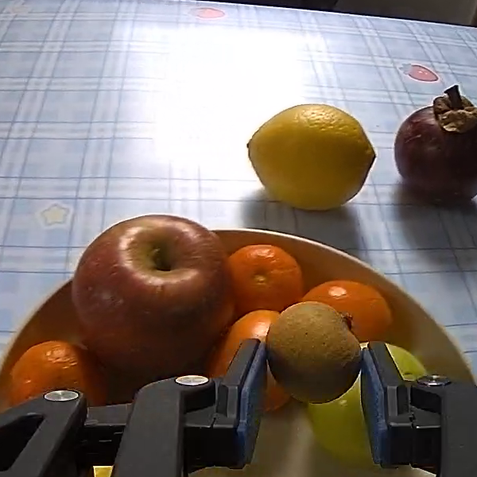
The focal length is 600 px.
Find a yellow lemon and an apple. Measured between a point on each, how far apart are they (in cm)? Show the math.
Yellow lemon: pixel (311, 153), depth ~ 29.0 cm
Apple: pixel (152, 290), depth ~ 19.8 cm
Offset across the image ~ 7.8 cm
Depth offset = 29.0 - 19.8 = 9.2 cm
Straight-line distance = sqrt(offset across the image**2 + depth offset**2) = sqrt(7.8**2 + 9.2**2) = 12.1 cm
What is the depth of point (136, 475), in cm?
7.1
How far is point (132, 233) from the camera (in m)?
0.21
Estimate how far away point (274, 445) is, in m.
0.22
